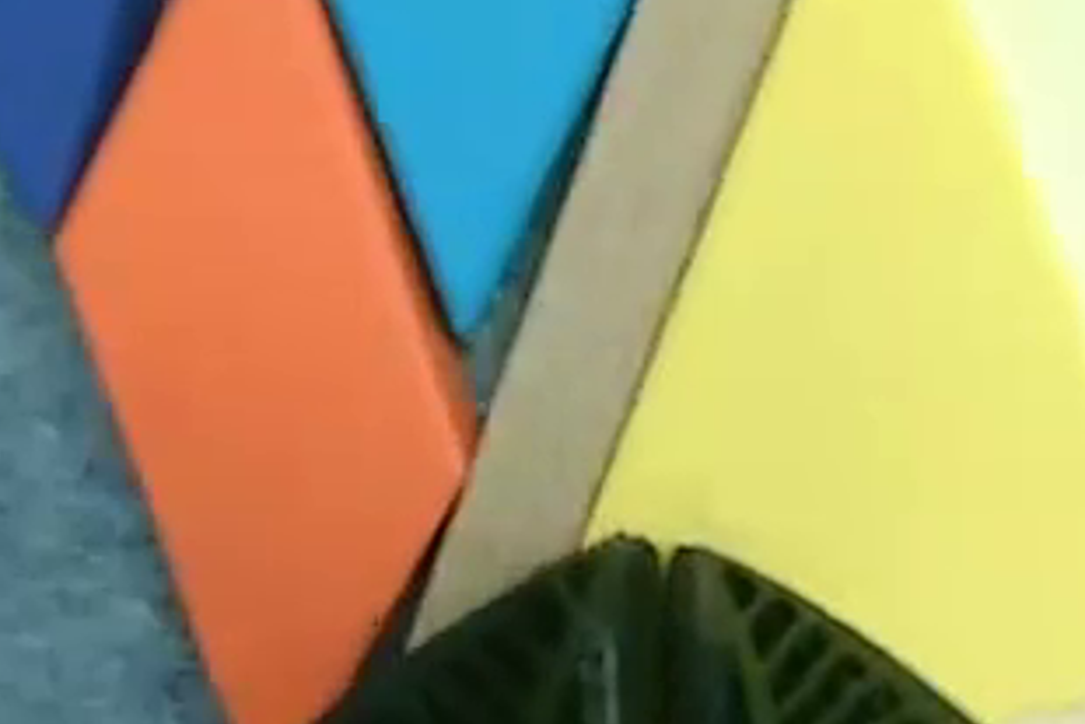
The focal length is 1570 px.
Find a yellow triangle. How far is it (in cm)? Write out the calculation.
Position in the image: (890, 330)
Edge pixels: (639, 396), (1050, 227)
Size in pixels = √((1050 − 639)² + (396 − 227)²) = 444 px
Real size ≈ 3.1 cm
Depth = focal length × real size ÷ size in pixels = 1570 × 3.1 ÷ 444 = 11.0 cm
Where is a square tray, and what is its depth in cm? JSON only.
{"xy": [663, 152], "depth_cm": 10.6}
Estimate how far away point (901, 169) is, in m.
0.106
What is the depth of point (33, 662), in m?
0.127
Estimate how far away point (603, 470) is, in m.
0.113
